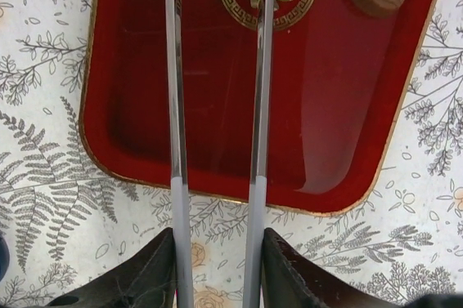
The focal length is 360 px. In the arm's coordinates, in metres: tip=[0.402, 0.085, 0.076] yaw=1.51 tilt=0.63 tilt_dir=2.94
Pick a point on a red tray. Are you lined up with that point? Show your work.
Red tray: pixel (131, 116)
Where the gripper would land, going straight down: (210, 203)
Offset right in the image ≈ -0.043 m
Offset up in the image ≈ 0.047 m
Image right, in the arm's axes = (cos(yaw), sin(yaw)) = (cos(1.51), sin(1.51)) = (0.061, 0.998)
Image up, in the arm's axes = (-sin(yaw), cos(yaw)) = (-0.998, 0.061)
Move = offset right × image right + offset up × image up = -0.043 × (0.061, 0.998) + 0.047 × (-0.998, 0.061) = (-0.050, -0.040) m
New position = tip + move = (0.402, 0.085) + (-0.050, -0.040) = (0.352, 0.045) m
Length of the move = √((-0.050)² + (-0.040)²) = 0.064 m
Lined up (within 0.02 m)? 0.064 ≥ 0.02, so no
